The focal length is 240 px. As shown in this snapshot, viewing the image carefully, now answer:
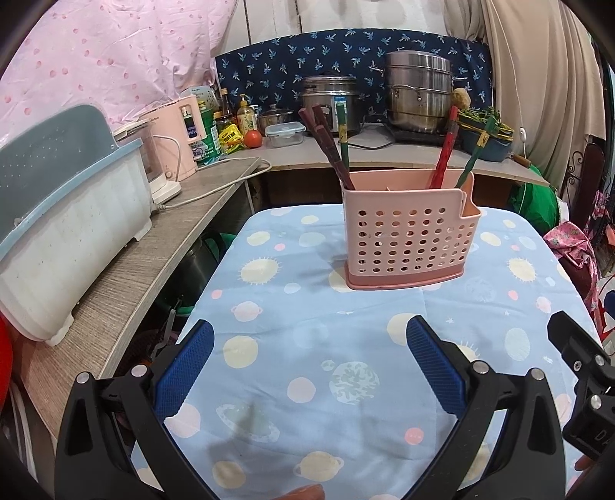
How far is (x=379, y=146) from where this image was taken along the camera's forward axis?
72.3 cm

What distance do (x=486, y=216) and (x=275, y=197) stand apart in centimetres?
70.8

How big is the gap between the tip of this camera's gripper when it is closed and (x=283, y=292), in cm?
20.8

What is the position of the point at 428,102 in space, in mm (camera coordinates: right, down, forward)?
(431, -524, 645)

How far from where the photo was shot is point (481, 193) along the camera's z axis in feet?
2.359

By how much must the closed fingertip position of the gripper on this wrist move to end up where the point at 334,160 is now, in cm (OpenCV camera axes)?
(2.5, -11.8, 8.0)

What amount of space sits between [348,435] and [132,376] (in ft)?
0.669

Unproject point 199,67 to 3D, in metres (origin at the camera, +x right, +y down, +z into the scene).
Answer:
(-0.528, -0.886, 0.803)

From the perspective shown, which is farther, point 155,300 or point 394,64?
point 394,64

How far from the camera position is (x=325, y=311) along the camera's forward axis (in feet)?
0.978

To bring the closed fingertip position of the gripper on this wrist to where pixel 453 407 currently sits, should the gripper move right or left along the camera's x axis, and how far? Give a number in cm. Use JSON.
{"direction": "right", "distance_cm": 5.0}

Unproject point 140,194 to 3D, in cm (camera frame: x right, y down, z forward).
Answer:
(-30.5, -10.0, 34.4)

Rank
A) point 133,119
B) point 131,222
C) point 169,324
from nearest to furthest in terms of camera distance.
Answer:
point 131,222 < point 169,324 < point 133,119

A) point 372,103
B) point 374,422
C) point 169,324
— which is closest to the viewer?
point 374,422

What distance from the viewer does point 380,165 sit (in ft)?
2.047

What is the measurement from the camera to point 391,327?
263mm

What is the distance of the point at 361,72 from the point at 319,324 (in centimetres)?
116.1

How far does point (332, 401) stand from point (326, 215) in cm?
36.2

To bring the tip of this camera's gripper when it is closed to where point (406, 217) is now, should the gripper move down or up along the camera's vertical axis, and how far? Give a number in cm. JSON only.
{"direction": "up", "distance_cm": 7.0}

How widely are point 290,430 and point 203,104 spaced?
1.074 m

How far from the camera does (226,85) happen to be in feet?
3.313

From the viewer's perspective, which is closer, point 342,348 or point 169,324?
point 342,348

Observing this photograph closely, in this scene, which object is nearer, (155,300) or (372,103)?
(155,300)

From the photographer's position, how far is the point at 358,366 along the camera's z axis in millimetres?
232

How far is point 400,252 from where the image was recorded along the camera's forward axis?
278mm

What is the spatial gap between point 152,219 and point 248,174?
27.4 cm

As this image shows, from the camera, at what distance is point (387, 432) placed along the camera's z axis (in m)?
0.168
